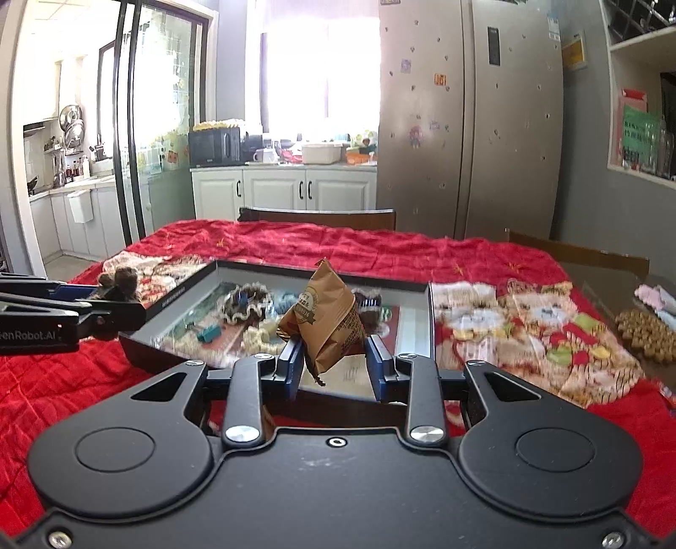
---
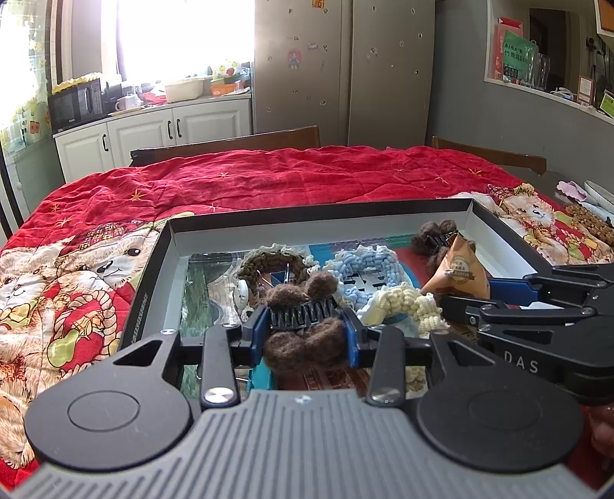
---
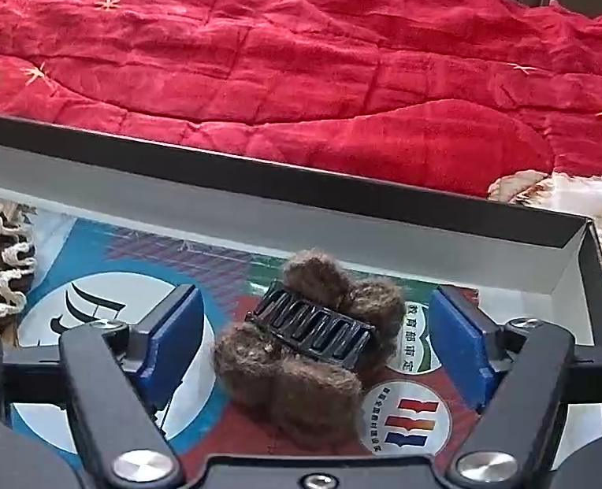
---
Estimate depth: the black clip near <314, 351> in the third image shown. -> About 16.2 centimetres.
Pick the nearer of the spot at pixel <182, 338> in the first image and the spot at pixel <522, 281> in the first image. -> The spot at pixel <182, 338> in the first image.
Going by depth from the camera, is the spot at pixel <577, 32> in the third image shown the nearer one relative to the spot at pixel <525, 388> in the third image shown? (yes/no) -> No.
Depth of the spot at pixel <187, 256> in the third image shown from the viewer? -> About 21.5 centimetres.
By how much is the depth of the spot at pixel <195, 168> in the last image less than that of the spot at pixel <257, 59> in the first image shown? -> 184.7 centimetres.
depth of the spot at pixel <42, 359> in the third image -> About 8.5 centimetres.
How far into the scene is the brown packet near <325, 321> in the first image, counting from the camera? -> About 13.0 centimetres.
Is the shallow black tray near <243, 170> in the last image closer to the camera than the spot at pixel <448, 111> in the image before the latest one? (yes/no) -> Yes.
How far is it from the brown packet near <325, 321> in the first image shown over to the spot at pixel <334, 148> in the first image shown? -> About 192.7 centimetres.
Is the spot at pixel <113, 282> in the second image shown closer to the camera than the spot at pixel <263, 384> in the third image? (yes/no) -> No.
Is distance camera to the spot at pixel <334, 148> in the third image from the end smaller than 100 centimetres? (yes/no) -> No.
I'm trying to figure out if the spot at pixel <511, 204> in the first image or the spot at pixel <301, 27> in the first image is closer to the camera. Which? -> The spot at pixel <511, 204> in the first image.
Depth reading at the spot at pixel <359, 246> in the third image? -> About 21.4 centimetres.
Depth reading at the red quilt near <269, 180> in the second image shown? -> About 38.2 centimetres.
